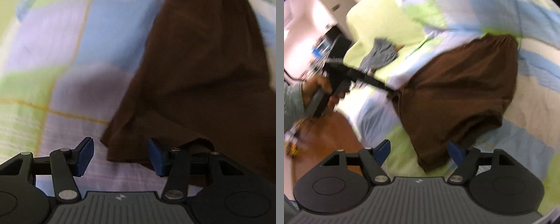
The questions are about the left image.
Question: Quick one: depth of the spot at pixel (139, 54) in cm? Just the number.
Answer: 22.3

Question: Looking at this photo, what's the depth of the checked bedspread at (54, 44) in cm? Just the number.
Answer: 20.9

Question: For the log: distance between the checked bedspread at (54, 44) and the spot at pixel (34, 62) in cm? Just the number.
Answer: 3.9

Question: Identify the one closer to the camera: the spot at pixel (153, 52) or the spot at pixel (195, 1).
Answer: spot at pixel (153, 52)

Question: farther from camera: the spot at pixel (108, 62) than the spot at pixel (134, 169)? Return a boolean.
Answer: true

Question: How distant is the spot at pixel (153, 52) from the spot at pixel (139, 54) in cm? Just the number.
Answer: 2.1

